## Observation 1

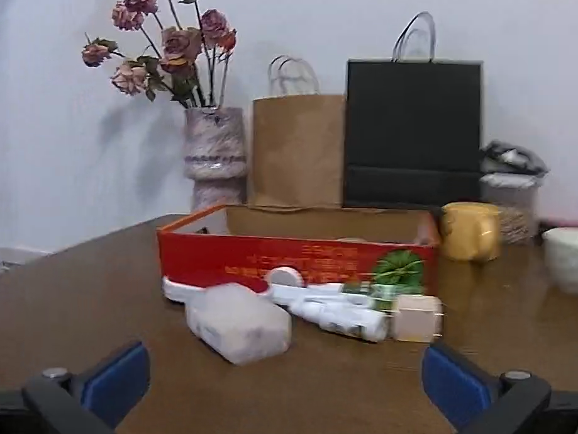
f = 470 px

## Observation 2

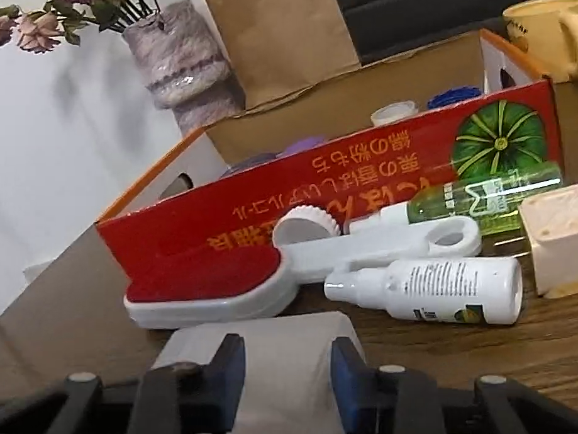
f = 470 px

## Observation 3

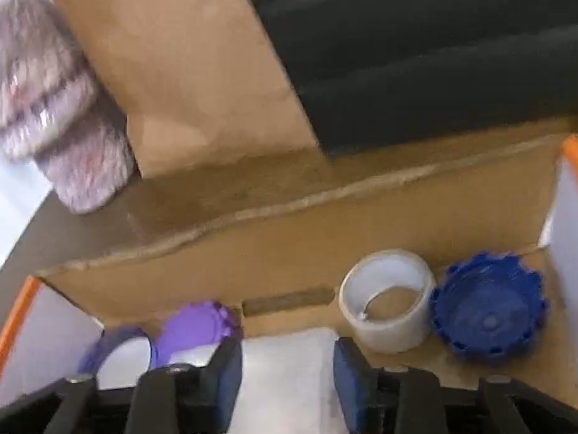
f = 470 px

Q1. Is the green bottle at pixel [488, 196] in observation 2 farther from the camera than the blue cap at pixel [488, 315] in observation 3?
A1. yes

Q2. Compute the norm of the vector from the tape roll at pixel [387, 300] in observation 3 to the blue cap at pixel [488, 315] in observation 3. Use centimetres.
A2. 5.6 centimetres

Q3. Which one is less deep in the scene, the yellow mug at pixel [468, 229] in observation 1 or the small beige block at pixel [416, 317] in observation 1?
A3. the small beige block

